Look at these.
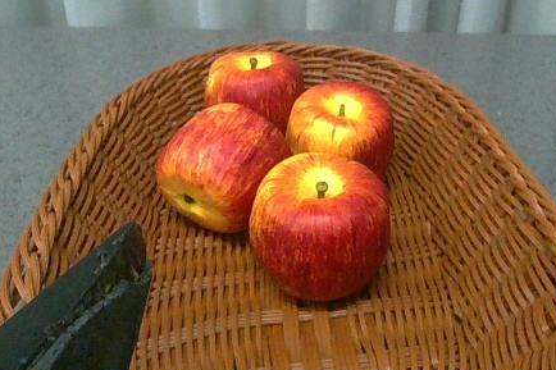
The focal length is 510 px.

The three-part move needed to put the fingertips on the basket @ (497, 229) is 8.6 cm right, 10.7 cm down and 11.3 cm forward.
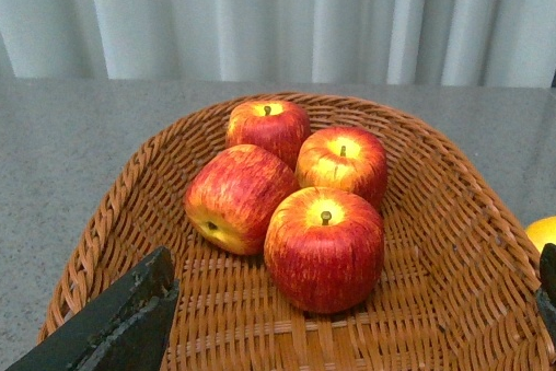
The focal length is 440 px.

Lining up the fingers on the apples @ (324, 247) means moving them 0.2 cm left and 8.5 cm down.
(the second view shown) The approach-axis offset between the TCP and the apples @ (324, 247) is 9.4 cm.
